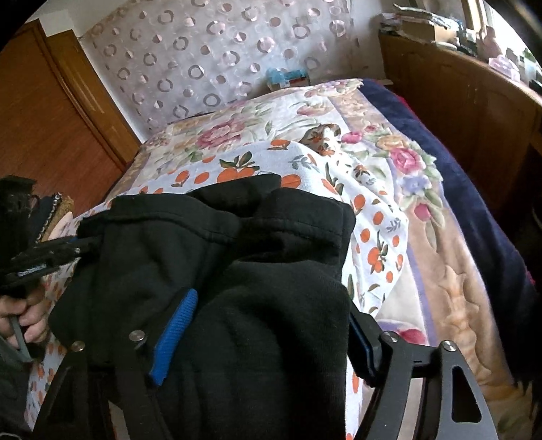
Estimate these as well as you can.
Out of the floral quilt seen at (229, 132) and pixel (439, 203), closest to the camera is pixel (439, 203).
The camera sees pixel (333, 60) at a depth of 1.433 m.
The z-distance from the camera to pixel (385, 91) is 0.865 m.
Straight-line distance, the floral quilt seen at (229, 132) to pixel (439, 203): 0.886 m.
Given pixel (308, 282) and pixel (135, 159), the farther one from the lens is pixel (135, 159).
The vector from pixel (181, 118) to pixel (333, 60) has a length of 1.437 m.
